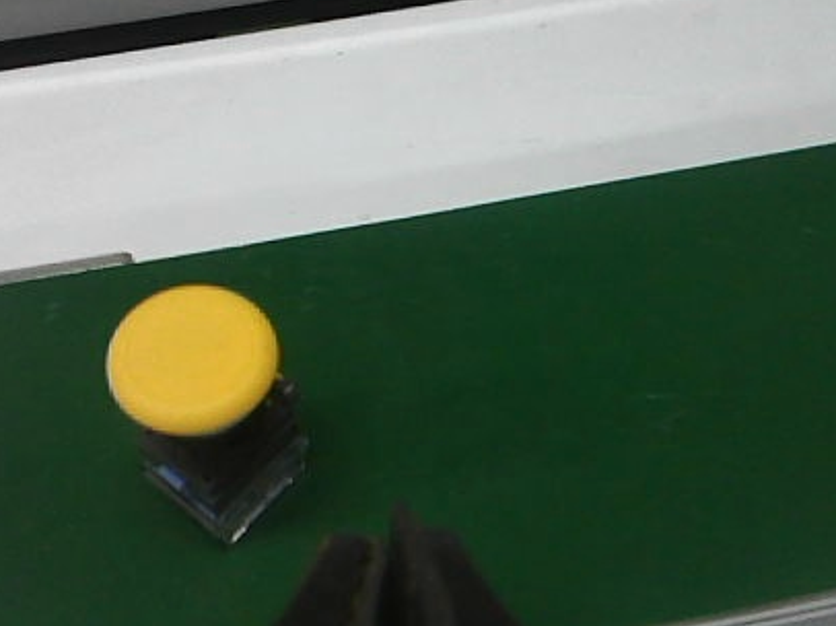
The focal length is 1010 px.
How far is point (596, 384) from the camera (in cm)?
30.4
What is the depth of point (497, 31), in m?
0.469
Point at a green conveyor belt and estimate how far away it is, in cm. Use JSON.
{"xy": [674, 410], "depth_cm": 29.9}
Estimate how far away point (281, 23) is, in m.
0.476
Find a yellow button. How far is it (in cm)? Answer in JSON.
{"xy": [192, 355], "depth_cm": 22.0}
